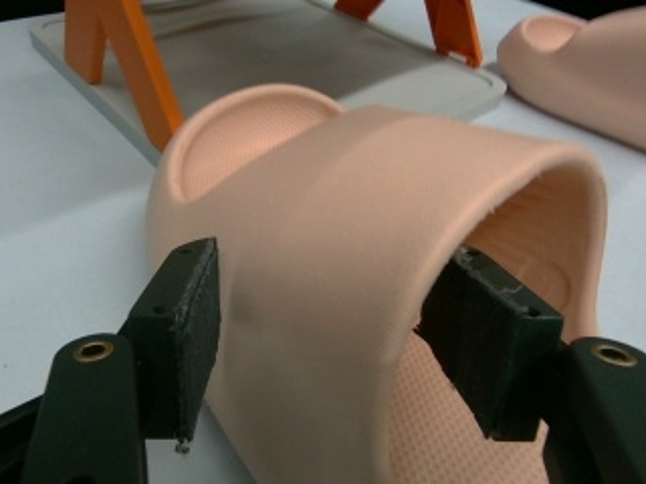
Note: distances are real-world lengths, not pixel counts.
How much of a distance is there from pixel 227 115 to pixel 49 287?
9.2cm

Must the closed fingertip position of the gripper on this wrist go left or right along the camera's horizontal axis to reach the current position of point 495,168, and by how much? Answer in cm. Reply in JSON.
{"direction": "right", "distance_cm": 3.0}

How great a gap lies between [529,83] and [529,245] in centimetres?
22.2

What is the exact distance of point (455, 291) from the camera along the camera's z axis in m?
0.086

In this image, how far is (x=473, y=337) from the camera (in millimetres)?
80

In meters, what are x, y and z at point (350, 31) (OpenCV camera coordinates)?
(0.021, -0.171, 0.357)

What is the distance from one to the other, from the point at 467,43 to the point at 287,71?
0.134 m

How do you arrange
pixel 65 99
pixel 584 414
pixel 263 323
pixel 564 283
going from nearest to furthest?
pixel 584 414 → pixel 263 323 → pixel 564 283 → pixel 65 99

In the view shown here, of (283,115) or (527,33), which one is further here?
(527,33)

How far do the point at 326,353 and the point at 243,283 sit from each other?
2.5cm

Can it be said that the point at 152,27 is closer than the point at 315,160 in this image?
No

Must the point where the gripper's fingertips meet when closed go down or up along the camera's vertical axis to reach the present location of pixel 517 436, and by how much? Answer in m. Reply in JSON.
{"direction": "down", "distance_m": 0.024}

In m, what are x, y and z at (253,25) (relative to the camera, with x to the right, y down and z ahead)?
(-0.056, -0.172, 0.343)

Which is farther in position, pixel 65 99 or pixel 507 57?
pixel 507 57

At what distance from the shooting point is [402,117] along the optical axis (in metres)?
0.105

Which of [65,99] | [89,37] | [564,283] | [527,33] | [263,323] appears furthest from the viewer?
[527,33]

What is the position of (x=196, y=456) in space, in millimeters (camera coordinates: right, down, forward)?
(-36, 62, 122)

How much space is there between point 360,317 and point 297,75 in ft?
0.818

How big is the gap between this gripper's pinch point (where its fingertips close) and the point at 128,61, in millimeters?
141

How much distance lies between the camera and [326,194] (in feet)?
0.281

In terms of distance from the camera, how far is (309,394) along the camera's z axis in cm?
7.7

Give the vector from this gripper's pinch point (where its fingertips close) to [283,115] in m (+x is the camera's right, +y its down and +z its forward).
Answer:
(-0.016, -0.058, 0.061)

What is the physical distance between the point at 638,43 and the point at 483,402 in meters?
0.283

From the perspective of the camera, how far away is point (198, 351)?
0.247ft

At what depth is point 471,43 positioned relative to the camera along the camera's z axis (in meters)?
0.321

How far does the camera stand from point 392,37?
1.169ft

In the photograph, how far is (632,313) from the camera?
19.0 centimetres
